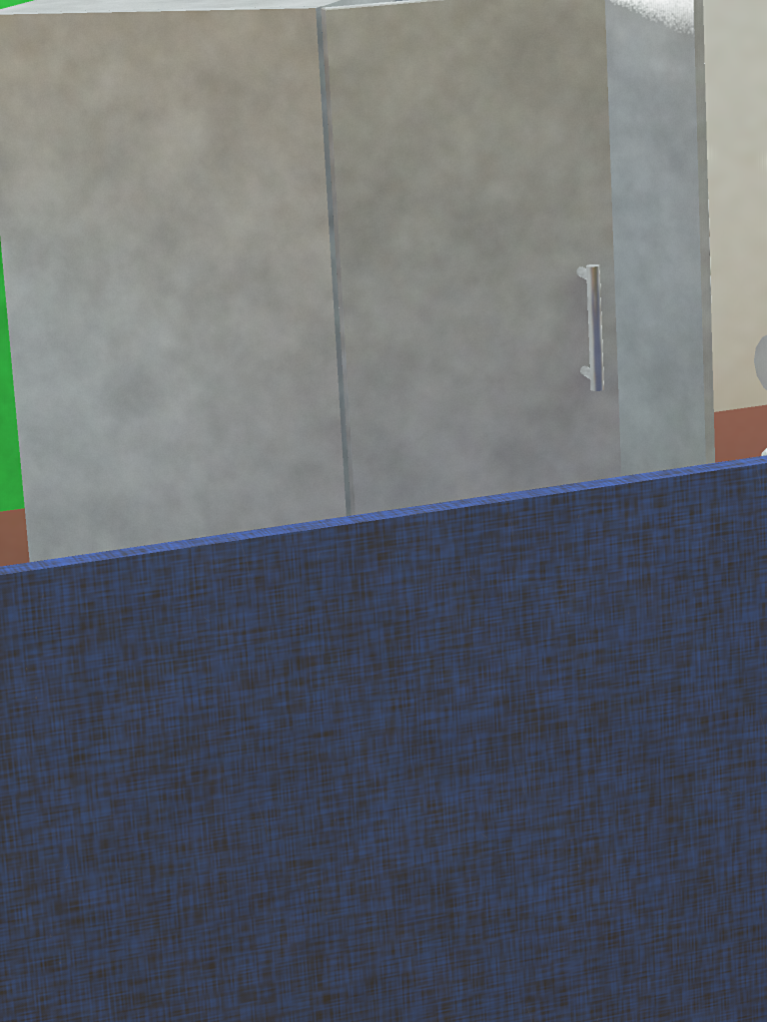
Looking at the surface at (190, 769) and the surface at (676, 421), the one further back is the surface at (676, 421).
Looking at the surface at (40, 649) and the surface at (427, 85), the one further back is the surface at (427, 85).
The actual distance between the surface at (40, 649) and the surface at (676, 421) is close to 3.0 ft.
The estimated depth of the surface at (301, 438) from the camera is 8.0 ft.
